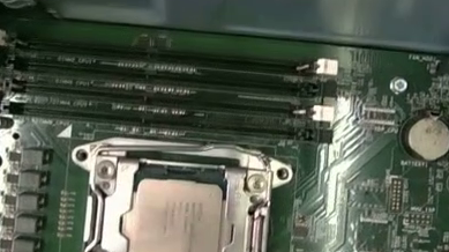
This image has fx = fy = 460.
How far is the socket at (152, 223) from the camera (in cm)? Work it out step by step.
True span ≈ 8.2 cm
Edges: (86, 218), (267, 232)
Apparent span = √((267 - 86)² + (232 - 218)²) = 182 px
Distance from the camera = focal length · true span / apparent span = 460 · 8.2 / 182 = 20.7 cm
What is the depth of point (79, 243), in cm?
21.2
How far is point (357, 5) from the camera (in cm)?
16.0
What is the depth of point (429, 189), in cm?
21.5
